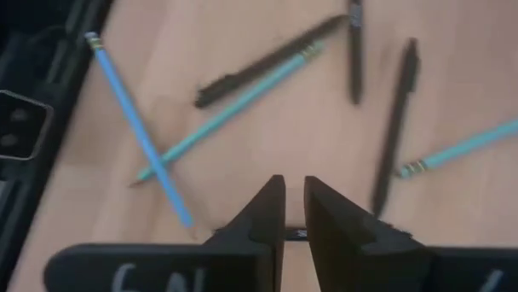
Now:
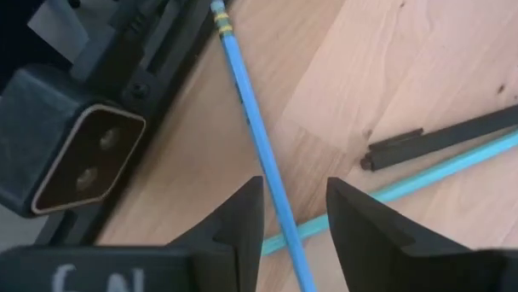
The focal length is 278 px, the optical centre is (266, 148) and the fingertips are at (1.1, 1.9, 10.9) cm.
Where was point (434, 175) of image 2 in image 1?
[242, 99]
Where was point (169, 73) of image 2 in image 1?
[67, 80]
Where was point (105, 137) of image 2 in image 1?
[18, 113]
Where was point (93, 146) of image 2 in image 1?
[7, 118]
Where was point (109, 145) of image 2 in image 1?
[21, 120]
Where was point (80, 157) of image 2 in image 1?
out of view
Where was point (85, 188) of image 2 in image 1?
[8, 146]
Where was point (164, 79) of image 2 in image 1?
[64, 85]
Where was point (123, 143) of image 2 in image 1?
[35, 120]
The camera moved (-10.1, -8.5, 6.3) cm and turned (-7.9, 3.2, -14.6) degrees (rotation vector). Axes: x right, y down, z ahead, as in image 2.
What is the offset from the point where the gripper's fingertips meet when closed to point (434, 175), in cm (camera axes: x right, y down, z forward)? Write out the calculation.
In image 1: (242, 99)
Lens distortion: small
Corrected for the turn = (242, 99) rotated by (7.9, -3.2, 14.6) degrees = (244, 52)
Disparity in x = 244 − 434 = -190 px
Pixels from centre = 244 − 266 = -22 px
Depth = (focal length × move right − pixels from centre × move ahead) / disparity = (278 × (-10.1) − (-22) × 6.3) / (-190) = (-2807.8 − (-138.6)) / (-190) = -2669.2 / (-190) = 14.0 cm
Right of the camera = (x − centre x) × depth / focal length = (434 − 266) × 14.0 / 278 = 8.5 cm
Down from the camera = (y − centre y) × depth / focal length = (175 − 148) × 14.0 / 278 = 1.4 cm
From the fingertips = (right, down, depth) − fingertips = (8.5, 1.4, 14.0) − (1.1, 1.9, 10.9) = (7.4, -0.5, 3.1) cm
Between the fingers? no
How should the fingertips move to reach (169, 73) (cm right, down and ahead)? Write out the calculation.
In image 1: (67, 80)
Lens distortion: small
Corrected for the turn = (67, 80) rotated by (7.9, -3.2, 14.6) degrees = (61, -22)
Disparity in x = 61 − 169 = -108 px
Pixels from centre = 61 − 266 = -205 px
Depth = (focal length × move right − pixels from centre × move ahead) / disparity = (278 × (-10.1) − (-205) × 6.3) / (-108) = (-2807.8 − (-1291.5)) / (-108) = -1516.3 / (-108) = 14.0 cm
Right of the camera = (x − centre x) × depth / focal length = (169 − 266) × 14.0 / 278 = -4.9 cm
Down from the camera = (y − centre y) × depth / focal length = (73 − 148) × 14.0 / 278 = -3.8 cm
From the fingertips = (right, down, depth) − fingertips = (-4.9, -3.8, 14.0) − (1.1, 1.9, 10.9) = (-6.0, -5.7, 3.1) cm
Between the fingers? no
